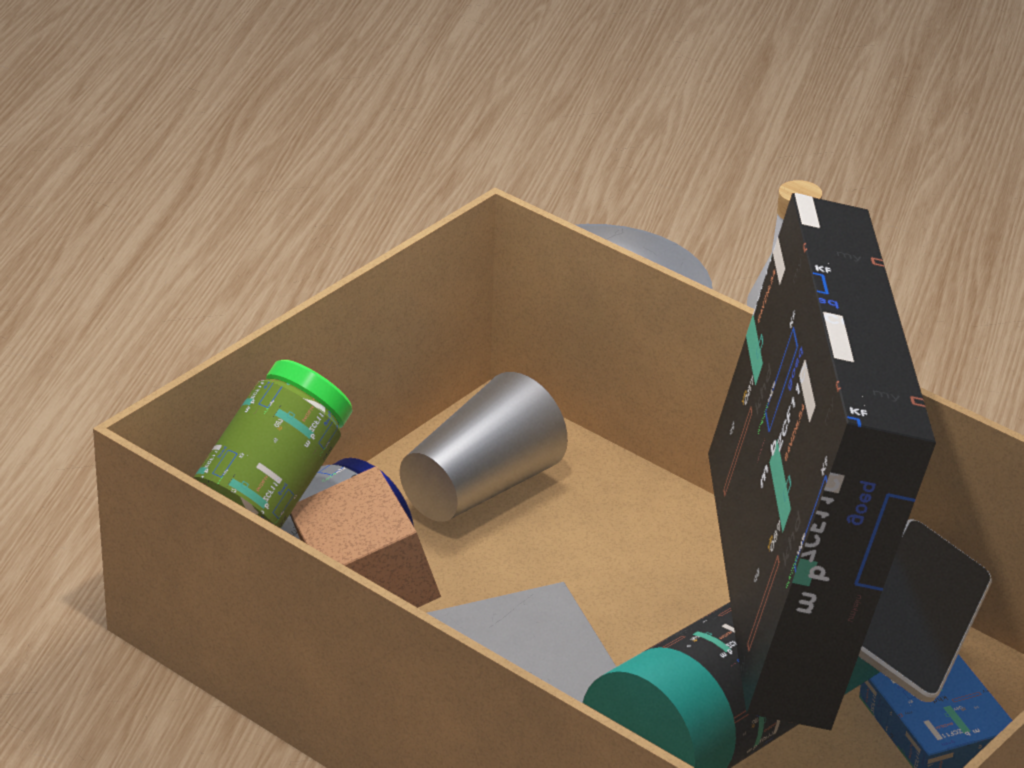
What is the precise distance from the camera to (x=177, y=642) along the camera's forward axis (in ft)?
6.226

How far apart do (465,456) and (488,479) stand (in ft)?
0.082

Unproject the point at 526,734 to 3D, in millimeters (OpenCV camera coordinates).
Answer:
(9, 206, 1689)

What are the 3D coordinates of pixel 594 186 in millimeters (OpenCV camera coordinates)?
(70, -167, 2432)

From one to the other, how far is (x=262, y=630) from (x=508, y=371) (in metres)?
0.419

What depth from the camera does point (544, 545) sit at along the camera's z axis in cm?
203.2

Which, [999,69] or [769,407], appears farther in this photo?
[999,69]

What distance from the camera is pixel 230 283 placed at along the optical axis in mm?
2297

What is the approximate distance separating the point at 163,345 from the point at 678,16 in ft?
2.291

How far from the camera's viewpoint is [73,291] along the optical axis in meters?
2.281

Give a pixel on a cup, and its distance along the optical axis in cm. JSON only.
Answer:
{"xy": [485, 448], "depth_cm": 201.9}

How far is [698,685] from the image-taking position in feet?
5.622

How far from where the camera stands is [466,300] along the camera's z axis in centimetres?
212.4

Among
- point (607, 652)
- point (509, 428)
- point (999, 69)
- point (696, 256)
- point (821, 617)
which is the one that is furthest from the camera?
point (999, 69)

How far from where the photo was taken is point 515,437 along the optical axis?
2034 mm

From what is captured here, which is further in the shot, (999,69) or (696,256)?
(999,69)

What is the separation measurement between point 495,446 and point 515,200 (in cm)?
19.0

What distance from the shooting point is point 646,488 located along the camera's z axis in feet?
6.855
